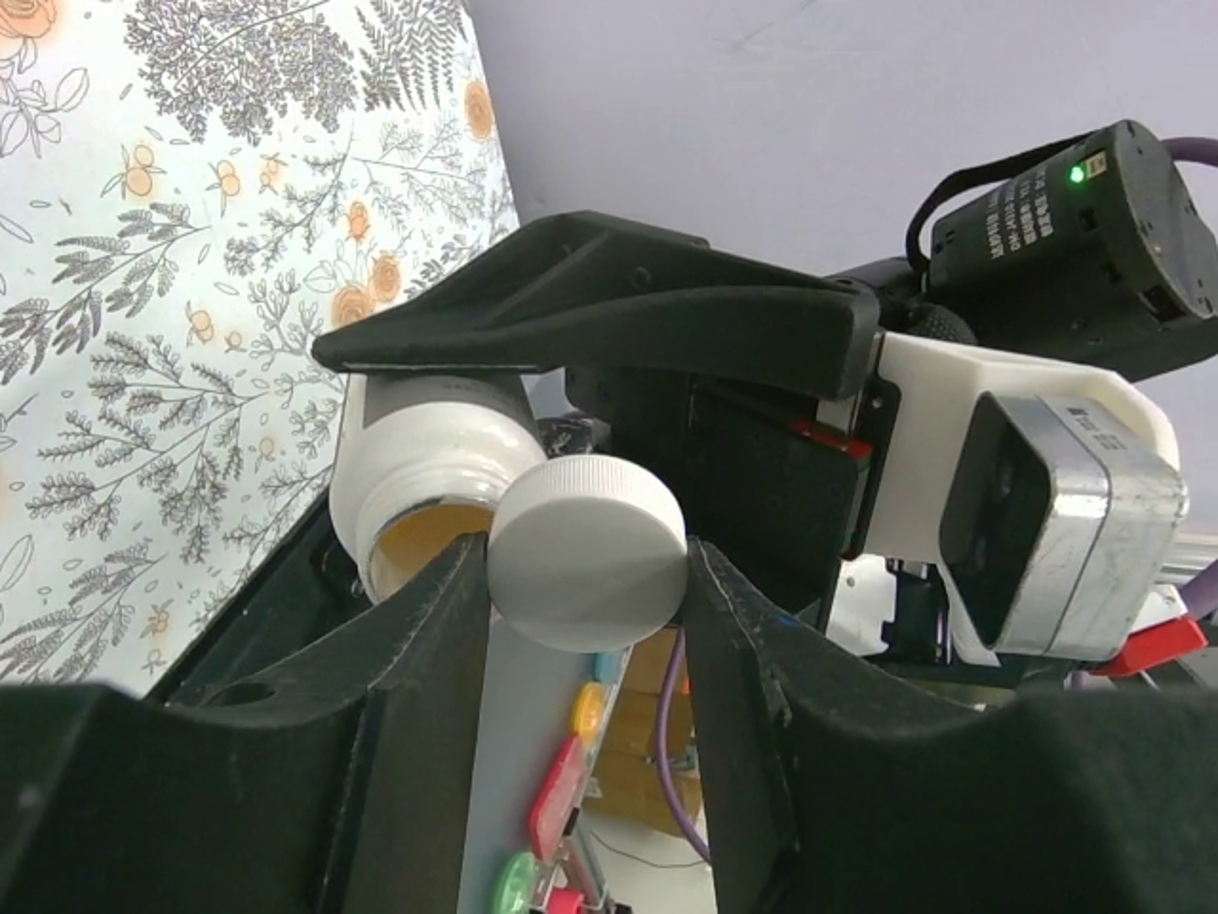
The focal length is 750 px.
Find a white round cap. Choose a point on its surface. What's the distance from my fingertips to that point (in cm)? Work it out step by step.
Where the fingertips would meet: at (587, 554), depth ~ 14.9 cm
White round cap: at (585, 551), depth ~ 13.5 cm
Forward = object depth - fingertip depth = 13.5 - 14.9 = -1.4 cm
Right of the fingertips ~ 0.0 cm
Down from the fingertips ~ -0.2 cm
Total distance = sqrt(forward**2 + right**2 + down**2) = sqrt((-1.4)**2 + 0.0**2 + (-0.2)**2) = 1.4 cm
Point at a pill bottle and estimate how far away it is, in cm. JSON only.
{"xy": [432, 446], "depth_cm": 15.2}
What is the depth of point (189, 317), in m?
0.32
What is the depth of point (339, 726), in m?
0.06
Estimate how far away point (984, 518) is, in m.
0.15
